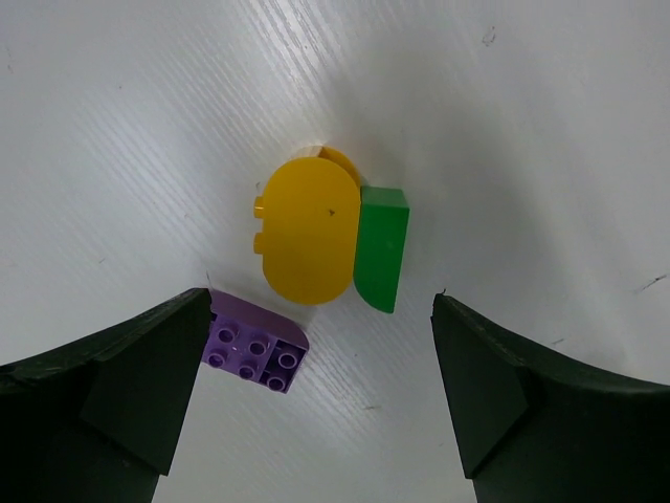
Suppose you tipped the photo onto its side so its top edge faced right. Which of the green lego at [384, 210] or the purple brick at [254, 343] would sit nearer the right edge?
Answer: the green lego
If each object's y is its pixel distance from the top edge of the image, which is farther from zero, the purple brick at [254, 343] or the green lego at [384, 210]?
Answer: the purple brick
